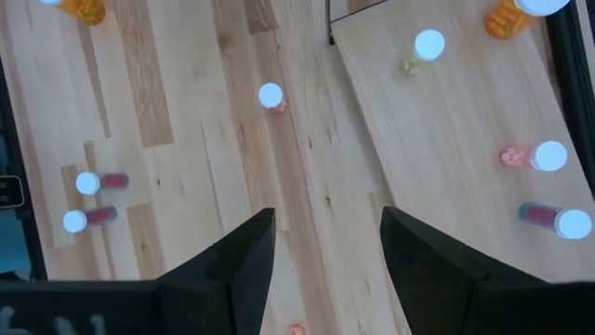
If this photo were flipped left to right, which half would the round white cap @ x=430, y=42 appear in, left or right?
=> Left.
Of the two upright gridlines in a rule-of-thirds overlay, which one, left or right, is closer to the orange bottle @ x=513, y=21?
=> Right.
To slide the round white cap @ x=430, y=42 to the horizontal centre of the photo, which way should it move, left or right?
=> Left.
